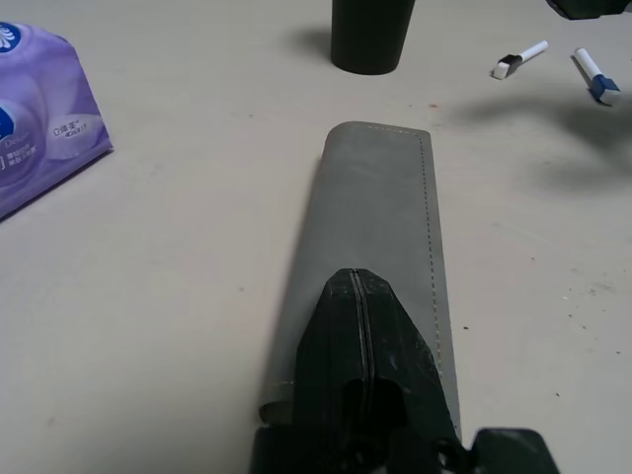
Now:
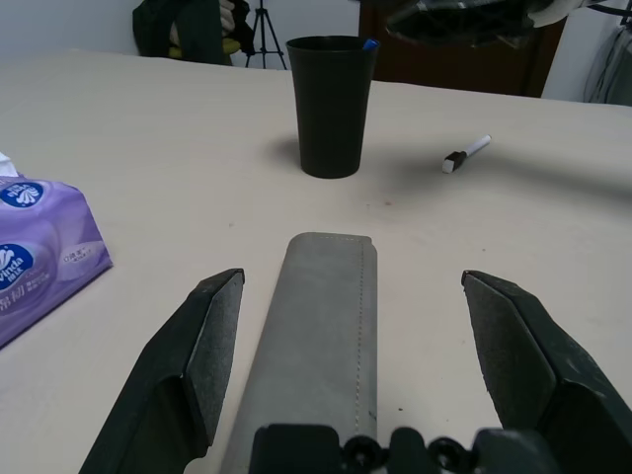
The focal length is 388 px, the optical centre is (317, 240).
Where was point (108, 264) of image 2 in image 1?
[107, 147]
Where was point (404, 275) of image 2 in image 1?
[459, 182]
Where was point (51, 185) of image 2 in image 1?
[31, 29]
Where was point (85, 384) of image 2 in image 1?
[87, 280]
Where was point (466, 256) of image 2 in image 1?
[529, 167]
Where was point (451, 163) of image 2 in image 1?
[506, 67]
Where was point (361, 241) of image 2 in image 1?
[419, 135]
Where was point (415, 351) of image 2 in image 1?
[480, 265]
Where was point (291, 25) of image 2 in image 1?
out of view
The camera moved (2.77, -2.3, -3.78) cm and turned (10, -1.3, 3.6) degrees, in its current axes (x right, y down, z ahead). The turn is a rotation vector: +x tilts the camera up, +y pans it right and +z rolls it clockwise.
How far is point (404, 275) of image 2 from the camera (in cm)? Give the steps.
Match in image 1: (459, 182)
Lens distortion: small
Corrected for the turn = (459, 182) rotated by (-10, 1.3, -3.6) degrees = (465, 241)
Shift in x = 465 - 404 = 61 px
Pixels from centre = 465 - 317 = 148 px
Depth = (focal length * move right - pixels from centre * move ahead) / shift = (388 * 2.77 - 148 * (-3.78)) / 61 = (1074.76 - (-559.44)) / 61 = 1634.2 / 61 = 26.8 cm
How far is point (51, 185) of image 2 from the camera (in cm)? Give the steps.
Match in image 1: (31, 29)
Lens distortion: small
Corrected for the turn = (31, 29) rotated by (-10, 1.3, -3.6) degrees = (54, 128)
Shift in y = 128 - 185 = -57 px
Pixels from centre = 128 - 240 = -112 px
Depth = (focal length * move down - pixels from centre * move ahead) / shift = (388 * (-2.3) - (-112) * (-3.78)) / (-57) = (-892.4 - 423.36) / (-57) = -1315.76 / (-57) = 23.1 cm
